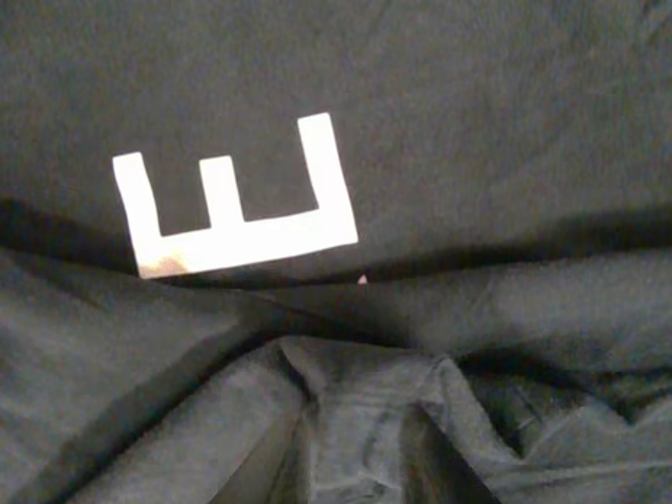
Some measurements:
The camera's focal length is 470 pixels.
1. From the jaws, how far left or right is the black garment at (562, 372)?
72 millimeters to the right
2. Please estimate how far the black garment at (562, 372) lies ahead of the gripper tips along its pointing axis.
61 millimeters
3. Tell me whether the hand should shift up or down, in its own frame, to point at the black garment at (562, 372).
down
